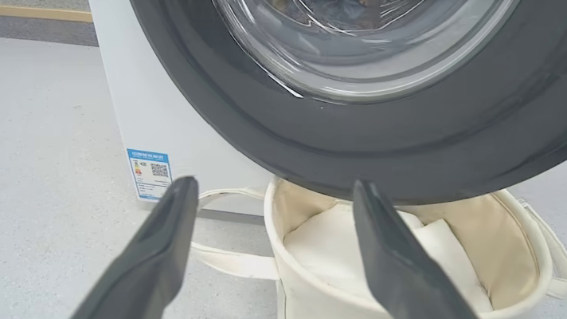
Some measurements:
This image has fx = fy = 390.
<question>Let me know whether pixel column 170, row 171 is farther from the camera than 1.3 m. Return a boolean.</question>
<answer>false</answer>
